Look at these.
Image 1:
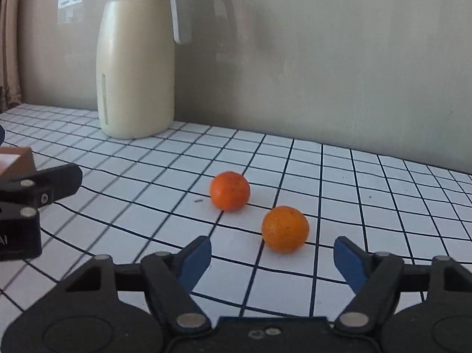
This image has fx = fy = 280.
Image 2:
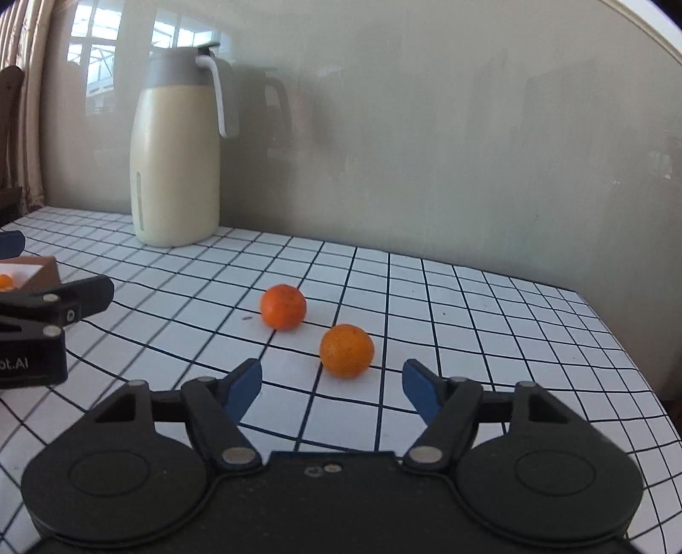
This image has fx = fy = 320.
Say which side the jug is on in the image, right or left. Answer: left
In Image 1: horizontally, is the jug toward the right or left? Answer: left
